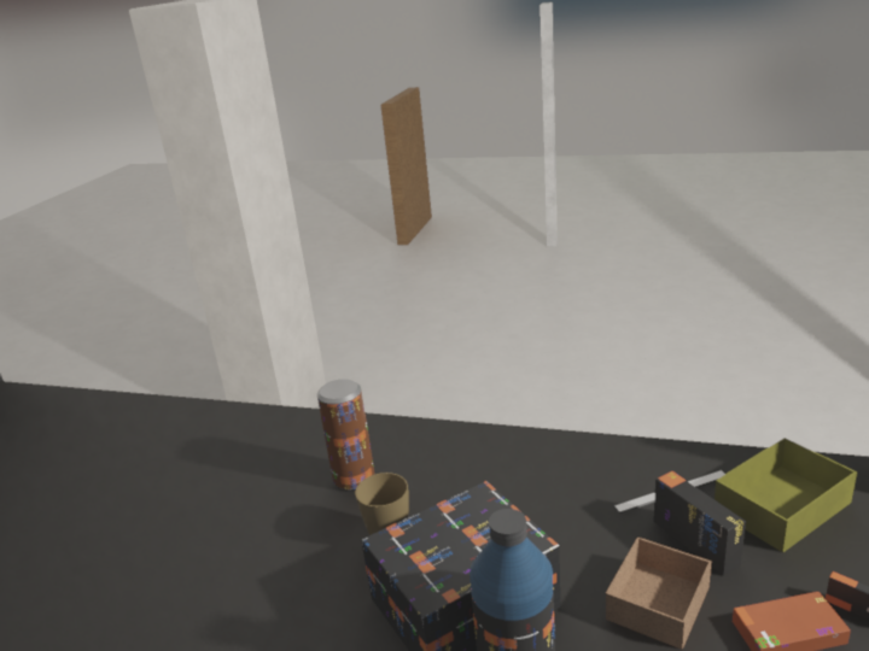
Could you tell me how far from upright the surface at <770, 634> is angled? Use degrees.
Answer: 90°
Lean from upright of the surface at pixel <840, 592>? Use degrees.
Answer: 0°
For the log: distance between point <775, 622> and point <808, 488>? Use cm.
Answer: 23.0 centimeters
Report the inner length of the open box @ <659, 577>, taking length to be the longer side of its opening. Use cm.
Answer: 8.2 centimeters
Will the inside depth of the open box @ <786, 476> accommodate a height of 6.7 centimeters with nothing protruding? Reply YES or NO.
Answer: NO
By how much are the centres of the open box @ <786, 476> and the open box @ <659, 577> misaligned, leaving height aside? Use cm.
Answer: 21.1 centimeters
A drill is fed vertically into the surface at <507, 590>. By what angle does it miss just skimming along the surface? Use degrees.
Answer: 31°
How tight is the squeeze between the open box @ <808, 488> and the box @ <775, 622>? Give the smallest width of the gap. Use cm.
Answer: 7.0 centimeters
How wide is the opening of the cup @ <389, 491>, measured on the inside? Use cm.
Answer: 5.5 centimeters
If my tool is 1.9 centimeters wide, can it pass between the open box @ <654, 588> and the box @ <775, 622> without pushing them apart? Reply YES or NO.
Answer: YES
